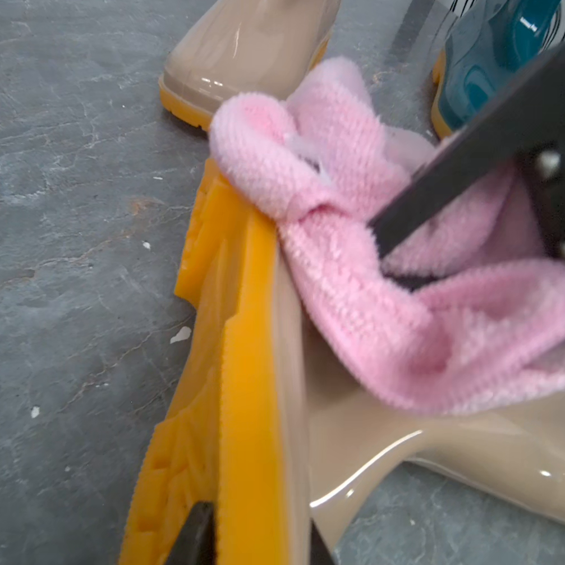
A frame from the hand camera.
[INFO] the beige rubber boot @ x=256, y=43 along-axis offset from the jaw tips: 9.6 inches
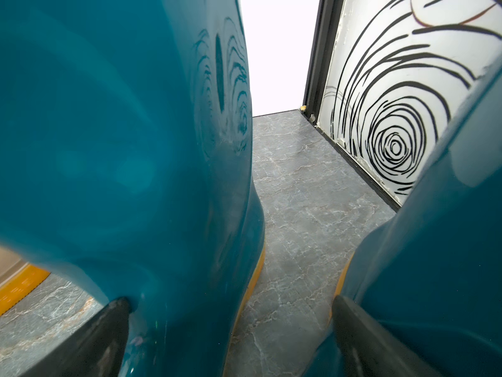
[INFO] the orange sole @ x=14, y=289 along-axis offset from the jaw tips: 3.0 inches
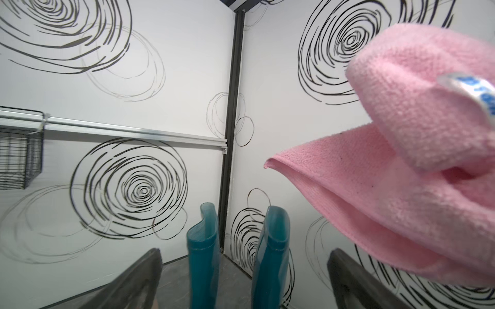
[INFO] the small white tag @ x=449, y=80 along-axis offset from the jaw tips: 1.0 inches
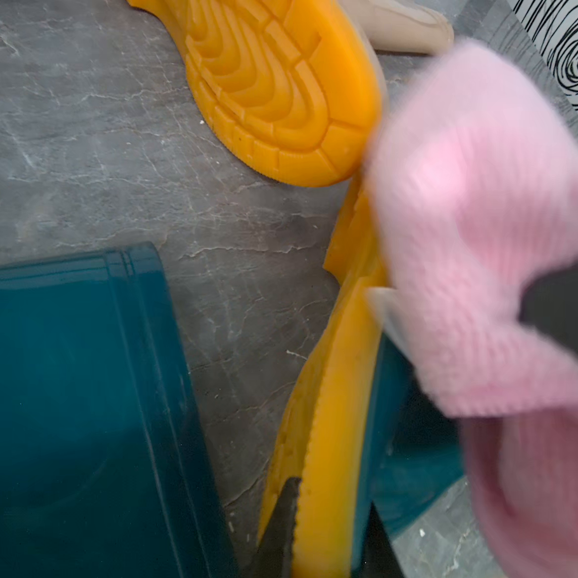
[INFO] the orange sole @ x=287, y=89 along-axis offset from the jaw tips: 4.4 inches
